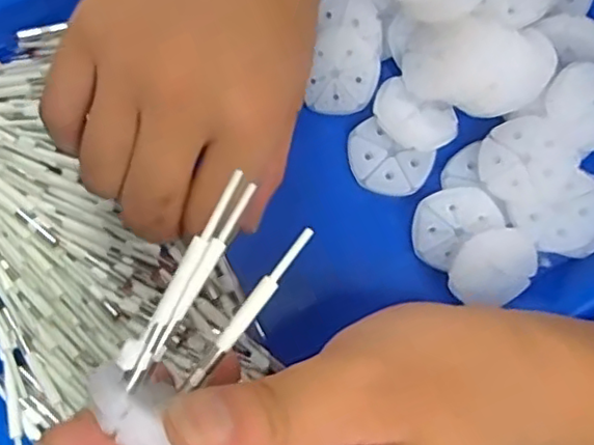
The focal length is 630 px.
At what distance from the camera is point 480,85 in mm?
274

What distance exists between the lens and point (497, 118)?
288 mm

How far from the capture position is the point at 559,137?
0.925ft

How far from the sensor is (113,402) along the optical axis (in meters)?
0.16

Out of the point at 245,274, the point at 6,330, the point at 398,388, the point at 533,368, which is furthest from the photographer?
the point at 245,274

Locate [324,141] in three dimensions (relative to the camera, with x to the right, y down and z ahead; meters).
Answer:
(0.011, -0.039, 0.300)

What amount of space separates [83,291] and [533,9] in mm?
232

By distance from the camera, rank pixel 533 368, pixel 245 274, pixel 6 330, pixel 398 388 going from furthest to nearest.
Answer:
pixel 245 274 > pixel 6 330 > pixel 533 368 > pixel 398 388

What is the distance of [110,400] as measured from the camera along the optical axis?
0.16 meters

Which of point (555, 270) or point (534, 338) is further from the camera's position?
point (555, 270)

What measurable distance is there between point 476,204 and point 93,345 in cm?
17.4

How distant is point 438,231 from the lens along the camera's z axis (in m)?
0.29

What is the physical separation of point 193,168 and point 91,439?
0.328 ft

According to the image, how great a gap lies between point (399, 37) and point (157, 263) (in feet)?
0.49

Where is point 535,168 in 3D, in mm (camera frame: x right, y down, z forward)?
(98, -24, 281)

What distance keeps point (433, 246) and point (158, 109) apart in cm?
14.1

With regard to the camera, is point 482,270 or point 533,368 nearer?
point 533,368

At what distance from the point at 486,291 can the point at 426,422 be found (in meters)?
0.12

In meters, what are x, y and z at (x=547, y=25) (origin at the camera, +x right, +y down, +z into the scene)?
(0.107, -0.087, 0.287)

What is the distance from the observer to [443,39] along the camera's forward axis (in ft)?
0.89

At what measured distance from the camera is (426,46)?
0.28m

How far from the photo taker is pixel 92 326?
10.36 inches

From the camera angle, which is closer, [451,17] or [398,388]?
[398,388]
